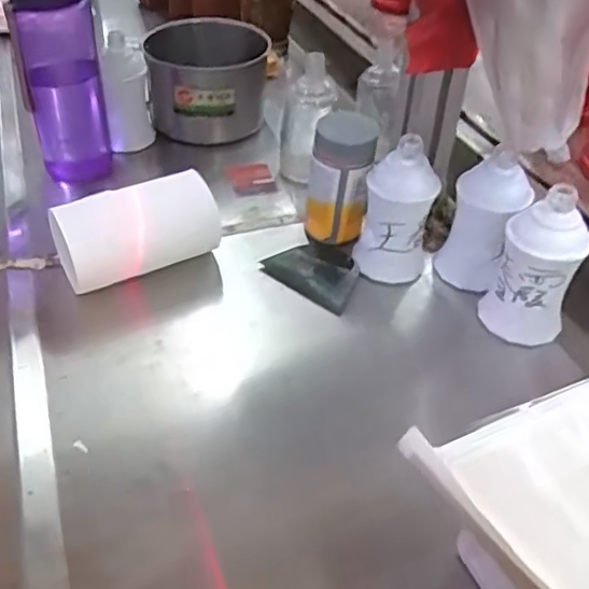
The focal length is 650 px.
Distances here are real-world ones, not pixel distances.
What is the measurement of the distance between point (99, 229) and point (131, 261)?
0.037 metres

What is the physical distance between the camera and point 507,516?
1.104 ft

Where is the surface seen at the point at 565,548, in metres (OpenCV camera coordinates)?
(0.129, 0.122, 0.333)

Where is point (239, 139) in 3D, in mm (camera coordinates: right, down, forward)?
(-62, -173, 712)

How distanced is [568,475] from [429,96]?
12.66 inches

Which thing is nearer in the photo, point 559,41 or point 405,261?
point 559,41

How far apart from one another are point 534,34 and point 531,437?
0.233 meters

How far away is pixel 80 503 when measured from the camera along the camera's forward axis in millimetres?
539

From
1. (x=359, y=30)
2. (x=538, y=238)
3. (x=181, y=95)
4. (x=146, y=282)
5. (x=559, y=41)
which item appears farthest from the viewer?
(x=359, y=30)

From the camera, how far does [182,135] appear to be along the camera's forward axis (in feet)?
2.290

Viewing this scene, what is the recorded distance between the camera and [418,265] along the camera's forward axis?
0.557 m

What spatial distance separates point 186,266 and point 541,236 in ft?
0.900

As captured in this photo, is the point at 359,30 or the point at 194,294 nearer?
the point at 194,294

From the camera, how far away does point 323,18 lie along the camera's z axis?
34.11 inches

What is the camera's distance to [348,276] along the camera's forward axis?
21.46 inches

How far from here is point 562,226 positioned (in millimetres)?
461

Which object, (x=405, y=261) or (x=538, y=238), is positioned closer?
(x=538, y=238)

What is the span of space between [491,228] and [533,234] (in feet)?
0.178

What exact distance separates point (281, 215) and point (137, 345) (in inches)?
7.31

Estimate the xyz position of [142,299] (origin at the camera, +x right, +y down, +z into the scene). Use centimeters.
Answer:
(-12.8, 0.4, 53.5)

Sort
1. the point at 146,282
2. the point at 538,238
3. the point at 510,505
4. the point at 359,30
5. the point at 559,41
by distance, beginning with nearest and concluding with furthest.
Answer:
the point at 510,505, the point at 559,41, the point at 538,238, the point at 146,282, the point at 359,30

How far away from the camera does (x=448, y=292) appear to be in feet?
1.818

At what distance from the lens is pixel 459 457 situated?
0.348m
